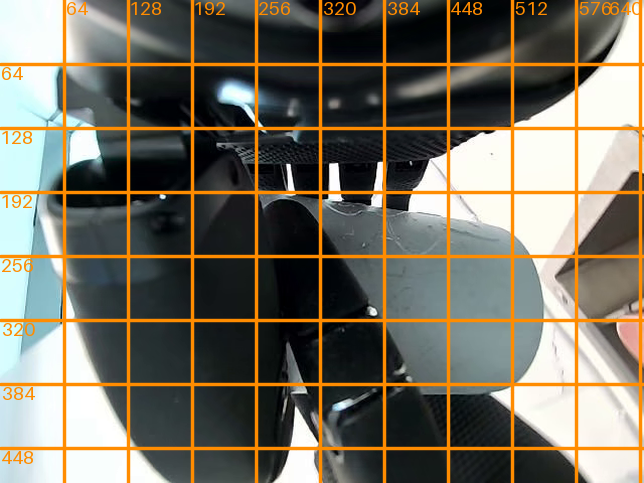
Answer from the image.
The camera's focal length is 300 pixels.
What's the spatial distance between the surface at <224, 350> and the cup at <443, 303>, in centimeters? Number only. 6.8
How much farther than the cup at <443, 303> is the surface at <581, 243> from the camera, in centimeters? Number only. 21.8
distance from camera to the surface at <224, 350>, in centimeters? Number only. 5.7
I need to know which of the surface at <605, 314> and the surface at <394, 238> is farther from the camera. surface at <605, 314>
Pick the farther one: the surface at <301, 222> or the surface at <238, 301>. surface at <301, 222>
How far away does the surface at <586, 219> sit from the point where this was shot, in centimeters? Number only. 28.1
